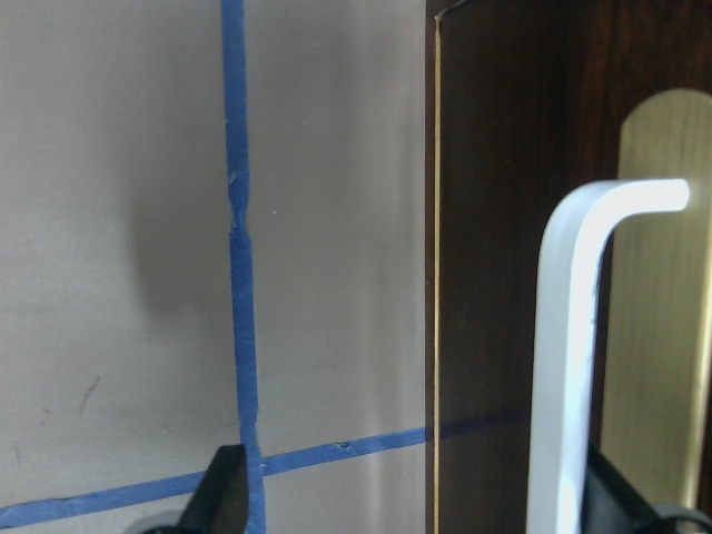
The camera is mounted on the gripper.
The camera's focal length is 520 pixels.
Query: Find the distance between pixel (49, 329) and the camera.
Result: 0.224 m
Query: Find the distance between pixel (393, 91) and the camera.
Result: 0.261 m
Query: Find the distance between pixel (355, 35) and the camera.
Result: 0.251 m
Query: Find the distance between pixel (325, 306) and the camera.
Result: 0.266 m
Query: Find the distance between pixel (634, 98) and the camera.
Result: 0.146 m
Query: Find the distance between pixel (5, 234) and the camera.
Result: 0.213 m
